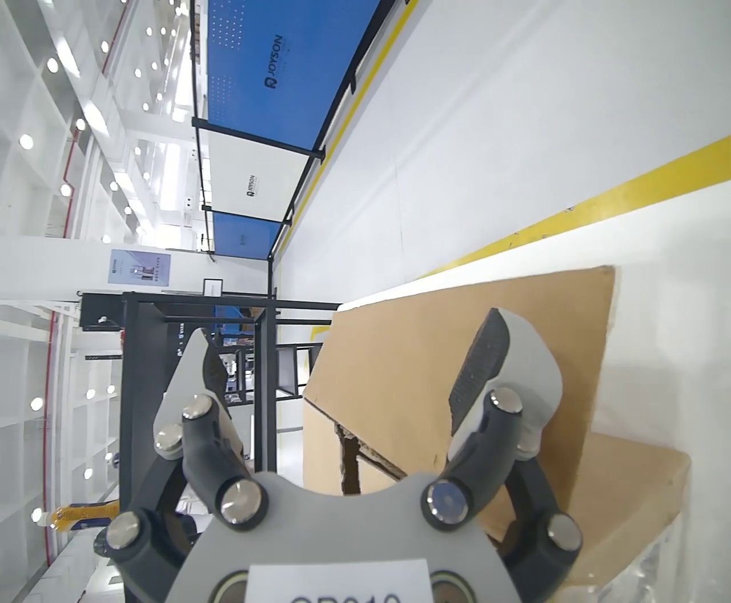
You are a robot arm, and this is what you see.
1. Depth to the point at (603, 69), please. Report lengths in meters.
It's roughly 0.67 meters from the lens.
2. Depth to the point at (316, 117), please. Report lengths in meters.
It's roughly 2.36 meters from the lens.
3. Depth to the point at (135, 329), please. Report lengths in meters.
It's roughly 0.65 meters from the lens.
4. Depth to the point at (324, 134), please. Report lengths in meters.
It's roughly 2.54 meters from the lens.
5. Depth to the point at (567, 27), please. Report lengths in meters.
It's roughly 0.74 meters from the lens.
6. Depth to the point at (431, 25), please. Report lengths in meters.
It's roughly 1.33 meters from the lens.
